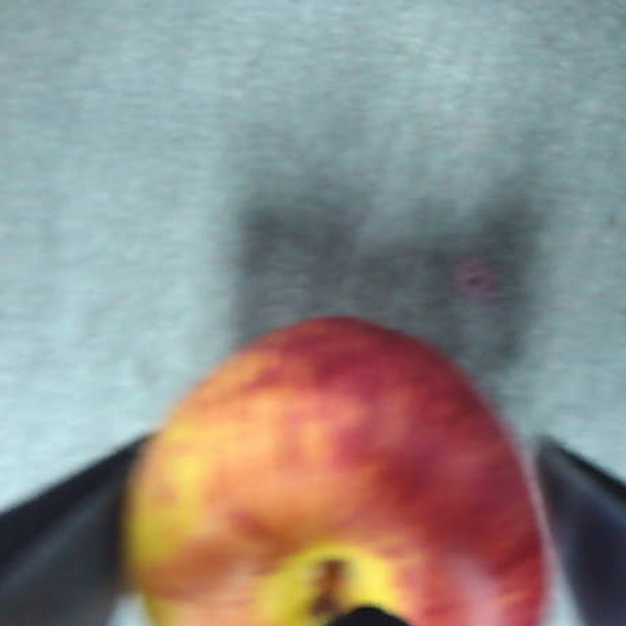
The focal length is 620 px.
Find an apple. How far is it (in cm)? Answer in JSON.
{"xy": [336, 475], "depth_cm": 8.6}
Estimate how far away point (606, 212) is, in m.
0.141
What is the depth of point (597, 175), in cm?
14.0
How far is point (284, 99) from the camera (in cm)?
14.4
